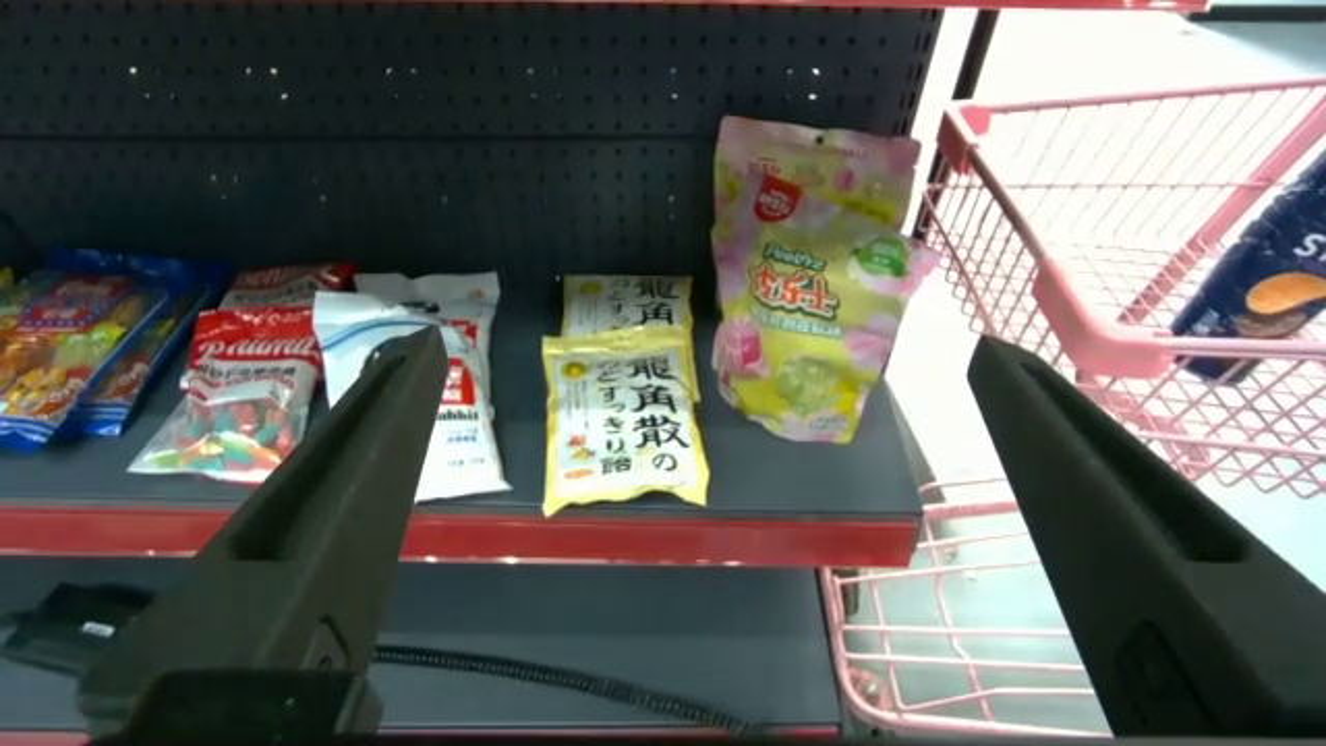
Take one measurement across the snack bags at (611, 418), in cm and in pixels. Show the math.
Physical size ≈ 11.6 cm
Endpoints: (550, 423), (693, 413)
Apparent size = √((693 - 550)² + (423 - 413)²) = 143 px
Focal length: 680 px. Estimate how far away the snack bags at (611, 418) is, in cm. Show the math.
Distance from the camera = focal length · physical size / apparent size = 680 · 11.6 / 143 = 55.2 cm
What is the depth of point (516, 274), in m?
0.700
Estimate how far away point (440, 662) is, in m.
0.814
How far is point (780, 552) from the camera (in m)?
0.528
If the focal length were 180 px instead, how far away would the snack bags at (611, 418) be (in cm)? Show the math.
Distance from the camera = focal length · physical size / apparent size = 180 · 11.6 / 143 = 14.6 cm
